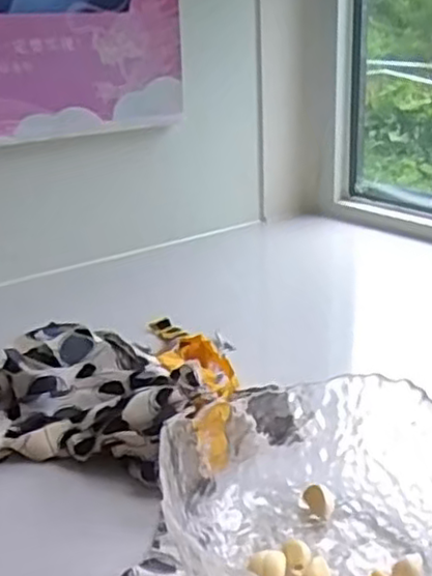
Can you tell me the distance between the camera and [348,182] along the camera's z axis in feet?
3.90

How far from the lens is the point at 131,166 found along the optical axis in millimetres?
997

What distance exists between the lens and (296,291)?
112.6 centimetres

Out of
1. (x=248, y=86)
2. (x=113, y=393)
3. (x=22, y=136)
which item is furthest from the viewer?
(x=248, y=86)

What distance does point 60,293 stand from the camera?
0.99 metres

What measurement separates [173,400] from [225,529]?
0.11 m

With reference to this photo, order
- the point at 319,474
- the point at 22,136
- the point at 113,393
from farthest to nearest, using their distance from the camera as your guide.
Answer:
1. the point at 22,136
2. the point at 113,393
3. the point at 319,474

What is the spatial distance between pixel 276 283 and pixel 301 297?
0.05 metres

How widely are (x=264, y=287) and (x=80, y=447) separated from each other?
61.8cm

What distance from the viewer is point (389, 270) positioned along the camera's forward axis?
3.581 ft

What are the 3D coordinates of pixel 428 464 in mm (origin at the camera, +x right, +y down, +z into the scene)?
(139, 116, 456)

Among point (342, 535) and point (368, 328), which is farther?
point (368, 328)

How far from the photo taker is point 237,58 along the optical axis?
1.07 m

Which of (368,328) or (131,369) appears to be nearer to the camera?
(131,369)

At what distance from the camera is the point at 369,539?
445mm

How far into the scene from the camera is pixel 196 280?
1.10 meters

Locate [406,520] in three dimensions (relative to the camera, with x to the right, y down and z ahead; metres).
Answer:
(0.125, 0.153, 0.457)

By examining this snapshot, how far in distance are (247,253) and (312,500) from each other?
0.68 m

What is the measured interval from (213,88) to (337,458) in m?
0.69

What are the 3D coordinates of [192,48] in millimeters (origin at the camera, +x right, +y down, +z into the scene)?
(-32, -331, 1001)

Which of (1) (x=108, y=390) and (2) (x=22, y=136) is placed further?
(2) (x=22, y=136)

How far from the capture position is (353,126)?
1190 mm

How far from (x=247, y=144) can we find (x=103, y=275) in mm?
303
